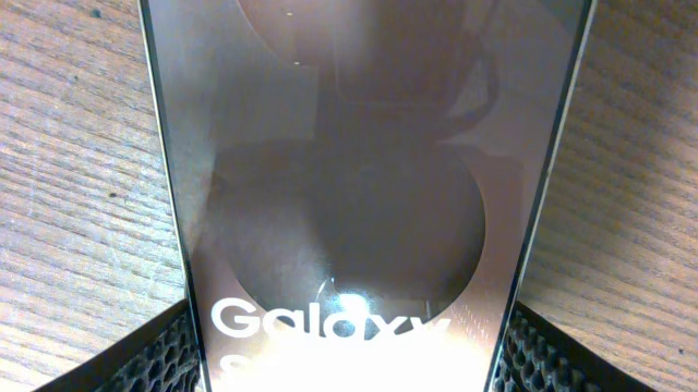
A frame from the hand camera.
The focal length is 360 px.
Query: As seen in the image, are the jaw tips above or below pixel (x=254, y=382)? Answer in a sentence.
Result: The jaw tips appear above pixel (x=254, y=382) in the image.
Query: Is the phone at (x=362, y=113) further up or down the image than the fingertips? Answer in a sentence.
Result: In the image, the phone at (x=362, y=113) appears further up.
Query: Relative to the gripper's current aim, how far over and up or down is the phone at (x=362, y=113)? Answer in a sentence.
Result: 3 mm right and 56 mm up should do it.
